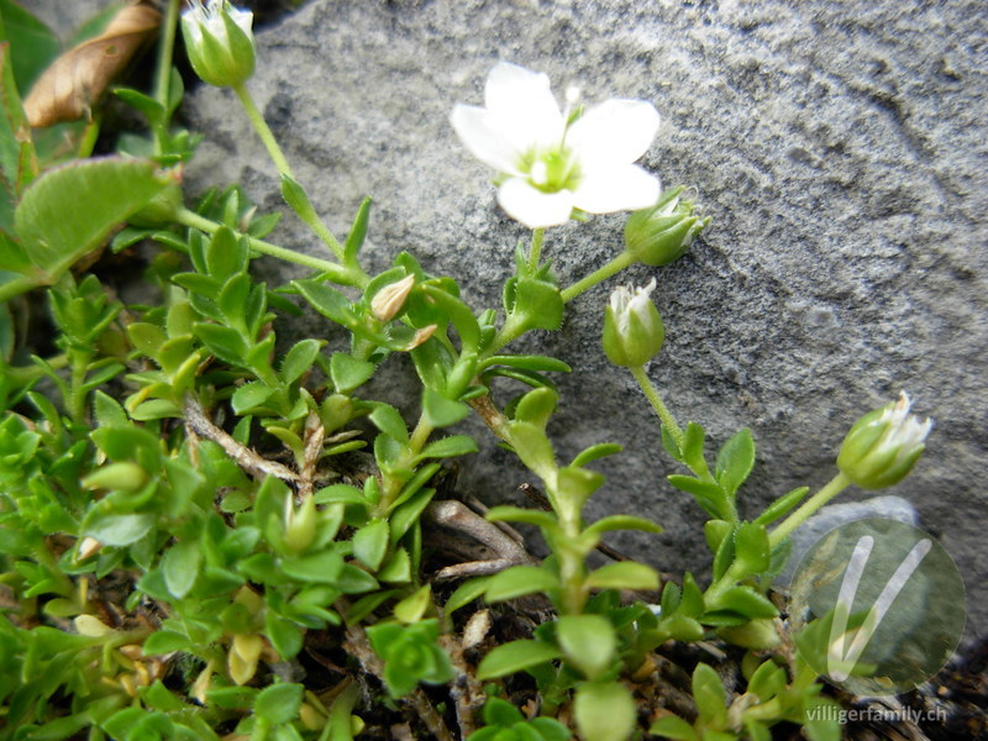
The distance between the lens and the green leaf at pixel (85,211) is 70mm.
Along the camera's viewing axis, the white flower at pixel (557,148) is 67mm out.
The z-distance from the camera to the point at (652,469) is 76mm.
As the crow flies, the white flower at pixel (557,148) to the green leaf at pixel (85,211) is 30mm.
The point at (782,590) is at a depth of 68mm.
